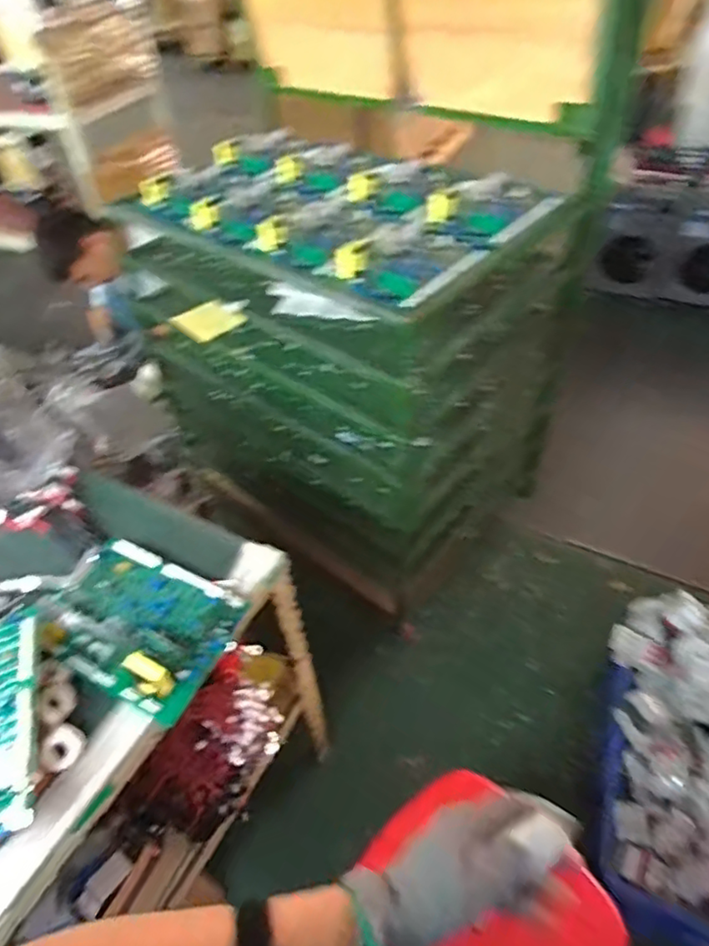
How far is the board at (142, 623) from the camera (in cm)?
75.0
